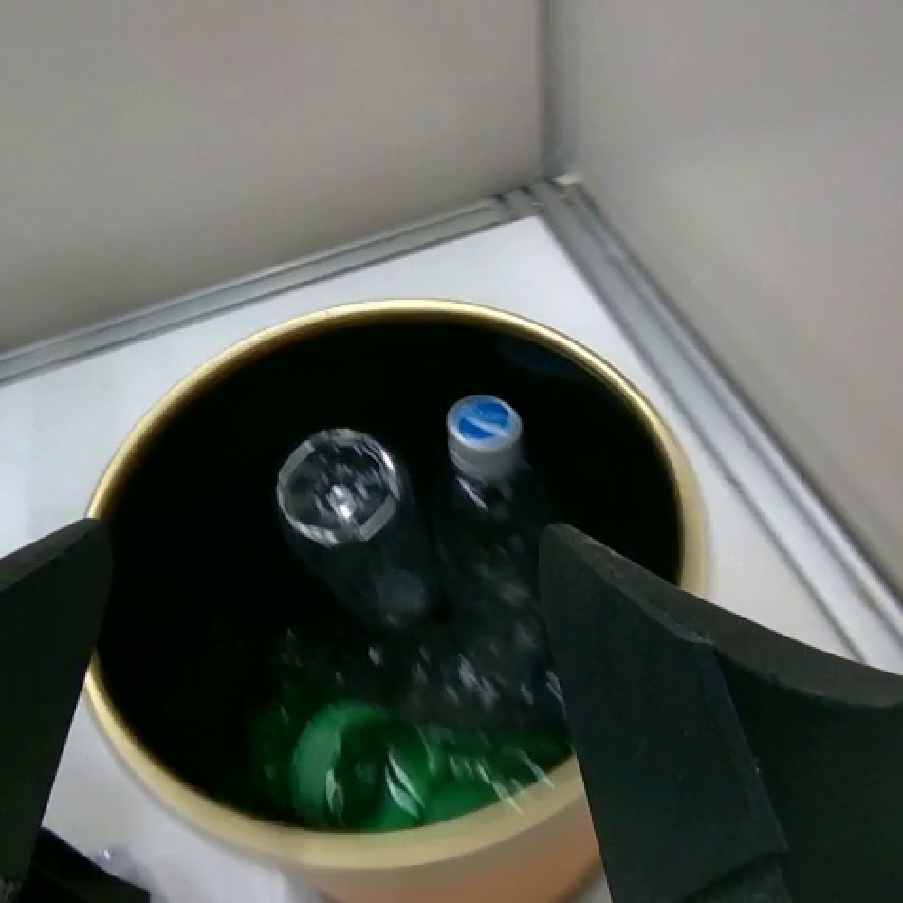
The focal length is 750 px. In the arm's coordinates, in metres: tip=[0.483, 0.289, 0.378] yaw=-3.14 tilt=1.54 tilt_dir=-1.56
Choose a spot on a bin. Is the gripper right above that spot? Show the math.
Bin: at (209, 589)
Where the gripper would land: (441, 857)
Offset right in the image ≈ -0.095 m
Offset up in the image ≈ 0.091 m
Image right, in the arm's axes = (cos(yaw), sin(yaw)) = (cos(-3.14), sin(-3.14)) = (-1.000, -0.002)
Image up, in the arm's axes = (-sin(yaw), cos(yaw)) = (0.002, -1.000)
Move = offset right × image right + offset up × image up = -0.095 × (-1.000, -0.002) + 0.091 × (0.002, -1.000) = (0.095, -0.091) m
New position = tip + move = (0.483, 0.289) + (0.095, -0.091) = (0.578, 0.198) m
Distance to move = √(0.095² + (-0.091)²) = 0.132 m
Lined up (within 0.02 m)? 0.132 ≥ 0.02, so no
